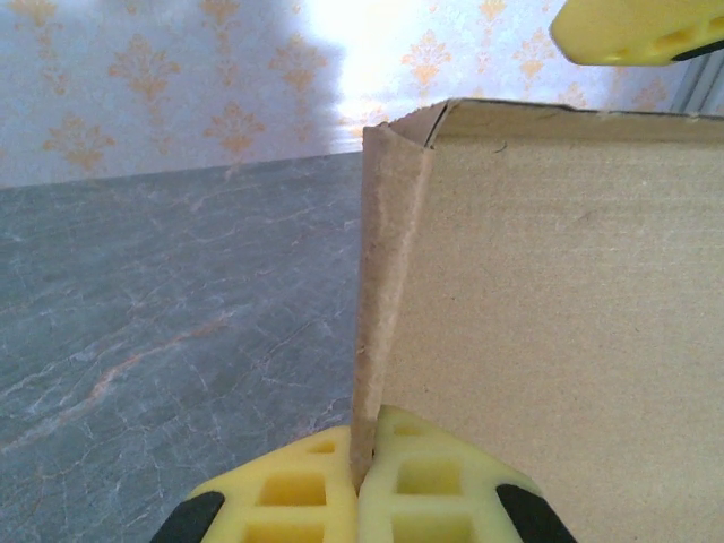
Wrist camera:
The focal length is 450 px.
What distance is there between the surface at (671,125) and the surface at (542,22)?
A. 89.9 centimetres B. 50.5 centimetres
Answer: B. 50.5 centimetres
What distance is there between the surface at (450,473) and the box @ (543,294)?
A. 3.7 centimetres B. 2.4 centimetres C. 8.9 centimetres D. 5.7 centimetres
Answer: D. 5.7 centimetres
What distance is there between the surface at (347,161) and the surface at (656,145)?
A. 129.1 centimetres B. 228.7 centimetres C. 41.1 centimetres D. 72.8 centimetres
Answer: C. 41.1 centimetres
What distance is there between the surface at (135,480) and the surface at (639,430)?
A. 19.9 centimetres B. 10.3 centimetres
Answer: A. 19.9 centimetres
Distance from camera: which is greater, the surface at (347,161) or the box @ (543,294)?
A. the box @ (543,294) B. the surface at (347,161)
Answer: B. the surface at (347,161)
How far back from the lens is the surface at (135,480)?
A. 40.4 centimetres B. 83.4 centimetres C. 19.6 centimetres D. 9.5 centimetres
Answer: C. 19.6 centimetres
